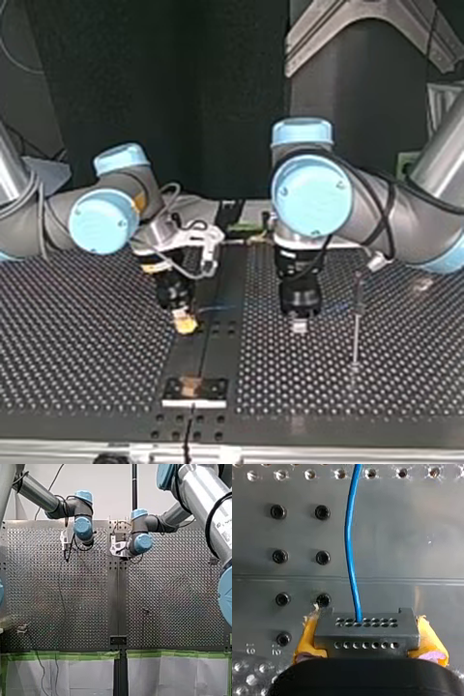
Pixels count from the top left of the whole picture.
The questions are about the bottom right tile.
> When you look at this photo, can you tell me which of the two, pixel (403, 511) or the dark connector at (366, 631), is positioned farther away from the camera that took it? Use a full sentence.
Between the dark connector at (366, 631) and pixel (403, 511), the one that lies farther from the camera is pixel (403, 511).
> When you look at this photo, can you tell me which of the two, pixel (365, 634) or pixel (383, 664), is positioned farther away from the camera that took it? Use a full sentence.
Between pixel (383, 664) and pixel (365, 634), the one that lies farther from the camera is pixel (365, 634).
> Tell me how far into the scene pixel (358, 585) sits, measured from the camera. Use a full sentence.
The camera sees pixel (358, 585) at a depth of 0.202 m.
